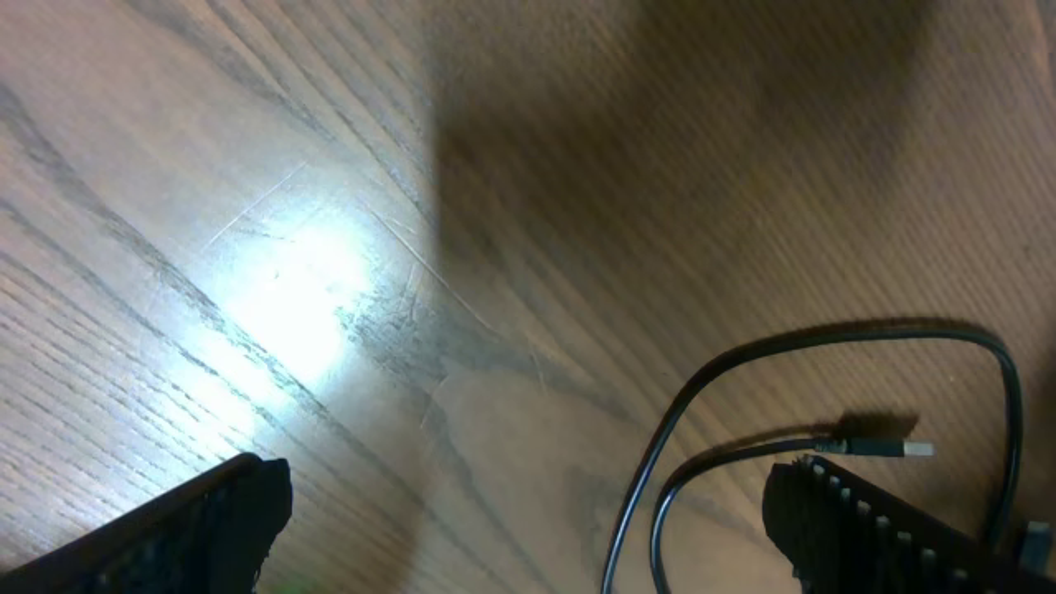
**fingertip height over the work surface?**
9.3 cm

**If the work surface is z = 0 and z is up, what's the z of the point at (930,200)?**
0.0 cm

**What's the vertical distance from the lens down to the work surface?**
17.4 cm

